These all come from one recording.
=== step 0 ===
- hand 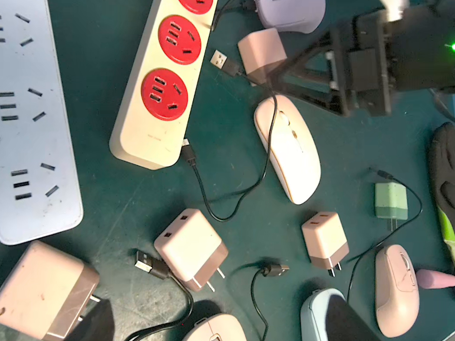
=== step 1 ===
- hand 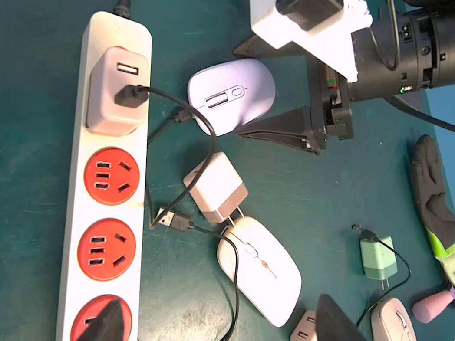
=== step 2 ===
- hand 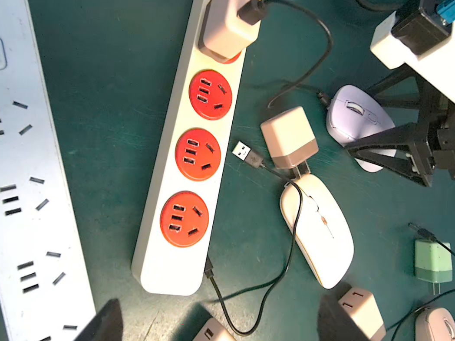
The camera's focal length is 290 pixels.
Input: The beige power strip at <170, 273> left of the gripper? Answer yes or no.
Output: Yes
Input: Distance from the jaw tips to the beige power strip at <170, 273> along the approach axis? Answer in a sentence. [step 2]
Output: Projected onto the approach axis, the distance from the fingertips to the beige power strip at <170, 273> comes to 3.0 inches.
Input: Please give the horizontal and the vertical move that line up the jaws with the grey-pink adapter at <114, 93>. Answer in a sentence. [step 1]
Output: Pointing the fingers straight at the grey-pink adapter at <114, 93> calls for a shift of 2.3 inches to the left and 1.4 inches up.
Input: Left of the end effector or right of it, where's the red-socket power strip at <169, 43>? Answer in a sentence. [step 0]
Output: Relative to my fingers, the red-socket power strip at <169, 43> is on my left.
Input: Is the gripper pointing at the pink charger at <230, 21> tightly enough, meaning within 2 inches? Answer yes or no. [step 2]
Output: No
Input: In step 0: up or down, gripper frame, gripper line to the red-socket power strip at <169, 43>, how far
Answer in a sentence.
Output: In the end effector frame, the vertical misalignment between the approach axis and the red-socket power strip at <169, 43> is 1.9 inches up.
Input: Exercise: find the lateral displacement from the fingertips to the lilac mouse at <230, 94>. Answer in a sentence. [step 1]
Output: For the fingers to line up with the lilac mouse at <230, 94>, the hand should shift 0.4 inches to the right.
